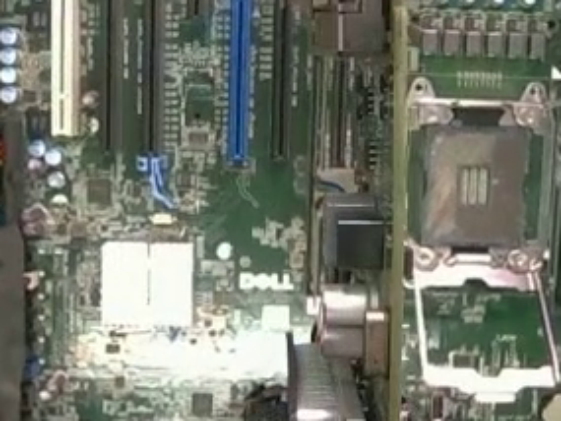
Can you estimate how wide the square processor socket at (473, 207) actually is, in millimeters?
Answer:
The span of the square processor socket at (473, 207) from edge to edge is 48 mm.
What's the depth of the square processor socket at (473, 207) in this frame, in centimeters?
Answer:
The distance between the lens and the square processor socket at (473, 207) is 37.8 cm.
